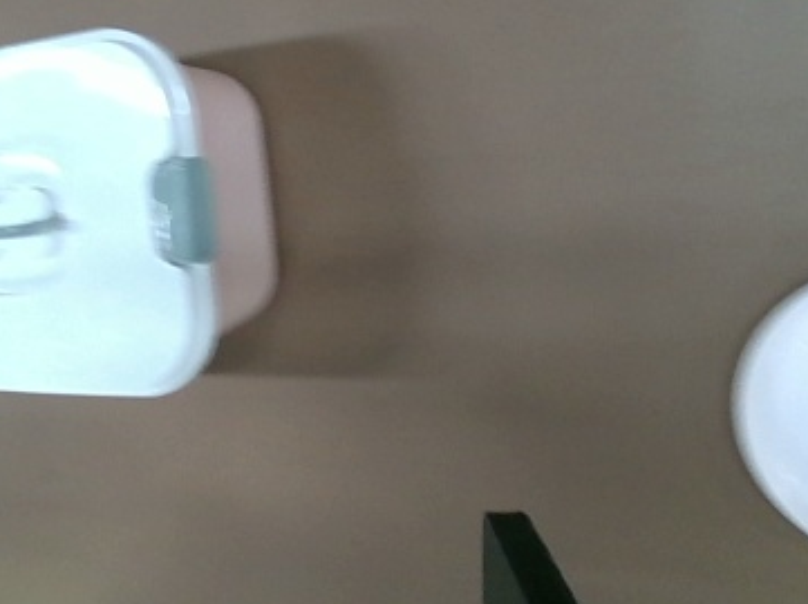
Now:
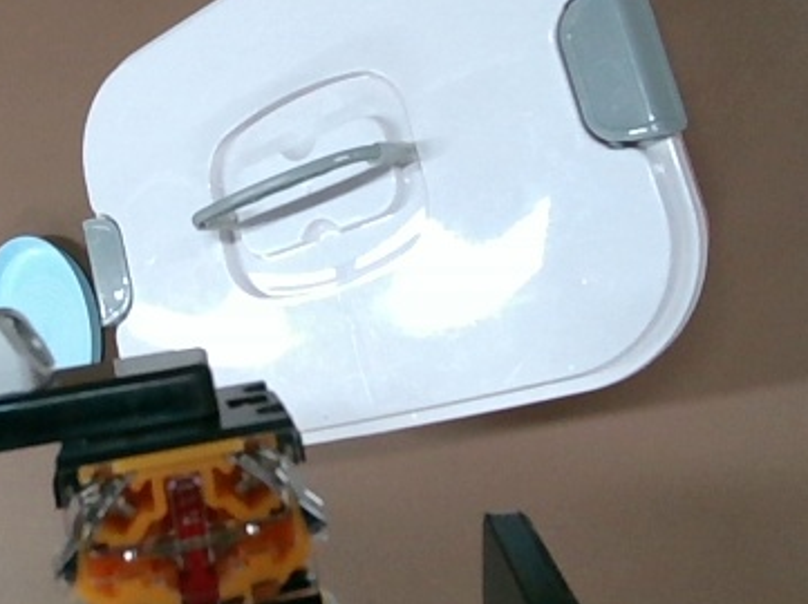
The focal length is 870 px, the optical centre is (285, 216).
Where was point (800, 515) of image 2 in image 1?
[298, 455]
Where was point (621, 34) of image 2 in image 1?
[181, 197]
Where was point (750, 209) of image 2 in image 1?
[304, 265]
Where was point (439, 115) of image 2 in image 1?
[80, 206]
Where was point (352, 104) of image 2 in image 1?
[31, 176]
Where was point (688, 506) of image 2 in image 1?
[241, 439]
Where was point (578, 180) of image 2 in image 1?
[149, 275]
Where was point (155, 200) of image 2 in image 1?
out of view
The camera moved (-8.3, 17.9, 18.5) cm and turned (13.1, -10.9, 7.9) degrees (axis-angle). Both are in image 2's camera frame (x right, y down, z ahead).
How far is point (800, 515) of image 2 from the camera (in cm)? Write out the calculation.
In image 1: (298, 455)
Lens distortion: small
With the camera's turn undone = (298, 455) rotated by (-13.1, 10.9, -7.9) degrees = (528, 680)
Shift in x = 528 - 800 = -272 px
Pixels from centre = 528 - 285 = 243 px
Depth = (focal length * move right - pixels from centre * move ahead) / shift = (870 * (-8.3) - 243 * 18.5) / (-272) = (-7221 - 4495.5) / (-272) = -11716.5 / (-272) = 43.1 cm
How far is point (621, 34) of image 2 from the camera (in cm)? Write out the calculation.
In image 1: (181, 197)
Lens distortion: small
With the camera's turn undone = (181, 197) rotated by (-13.1, 10.9, -7.9) degrees = (359, 401)
Shift in y = 401 - 34 = 367 px
Pixels from centre = 401 - 216 = 185 px
Depth = (focal length * move down - pixels from centre * move ahead) / shift = (870 * 17.9 - 185 * 18.5) / 367 = (15573 - 3422.5) / 367 = 12150.5 / 367 = 33.1 cm
